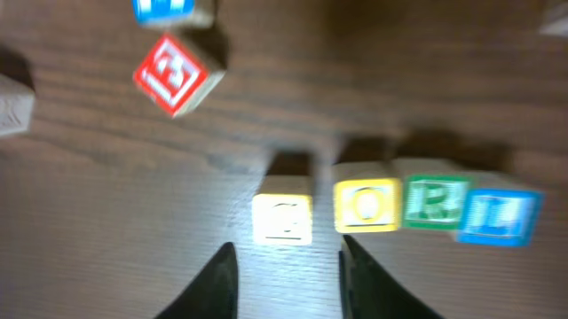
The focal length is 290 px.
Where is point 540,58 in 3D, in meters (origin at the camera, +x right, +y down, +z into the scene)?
(0.134, -0.052, 0.148)

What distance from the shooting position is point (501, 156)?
0.536 ft

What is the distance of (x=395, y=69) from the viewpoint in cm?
15.8

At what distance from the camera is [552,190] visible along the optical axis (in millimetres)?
165

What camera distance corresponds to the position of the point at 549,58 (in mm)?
148

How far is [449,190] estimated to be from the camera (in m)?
0.140

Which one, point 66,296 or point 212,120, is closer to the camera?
point 212,120

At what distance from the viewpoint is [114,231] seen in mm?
208

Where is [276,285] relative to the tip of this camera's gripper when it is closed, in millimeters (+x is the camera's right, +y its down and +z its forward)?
(-3, 56, 110)

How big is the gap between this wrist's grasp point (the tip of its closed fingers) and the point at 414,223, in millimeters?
87

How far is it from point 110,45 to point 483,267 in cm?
27.0

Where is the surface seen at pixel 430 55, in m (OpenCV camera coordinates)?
(0.081, -0.055, 0.154)

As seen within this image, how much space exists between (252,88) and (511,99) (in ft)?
0.470

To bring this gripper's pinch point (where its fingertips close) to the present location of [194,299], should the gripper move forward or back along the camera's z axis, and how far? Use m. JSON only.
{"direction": "back", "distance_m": 0.033}

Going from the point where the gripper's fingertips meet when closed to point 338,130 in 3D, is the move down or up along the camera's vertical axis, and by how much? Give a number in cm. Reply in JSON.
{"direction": "up", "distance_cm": 5.1}

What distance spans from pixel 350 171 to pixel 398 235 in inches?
2.26

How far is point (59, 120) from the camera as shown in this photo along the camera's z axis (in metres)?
0.189

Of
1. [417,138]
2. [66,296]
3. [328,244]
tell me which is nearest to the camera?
[417,138]

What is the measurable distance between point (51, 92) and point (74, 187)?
6.6cm

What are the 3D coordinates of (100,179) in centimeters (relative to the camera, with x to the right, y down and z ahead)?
(-12.5, 1.5, 19.8)

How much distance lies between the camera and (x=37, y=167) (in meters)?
0.201

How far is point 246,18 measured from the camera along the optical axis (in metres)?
0.159

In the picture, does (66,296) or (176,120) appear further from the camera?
(66,296)

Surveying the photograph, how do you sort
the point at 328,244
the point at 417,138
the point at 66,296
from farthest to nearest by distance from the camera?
1. the point at 66,296
2. the point at 328,244
3. the point at 417,138

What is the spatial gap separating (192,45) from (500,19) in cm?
16.1

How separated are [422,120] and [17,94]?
242 millimetres
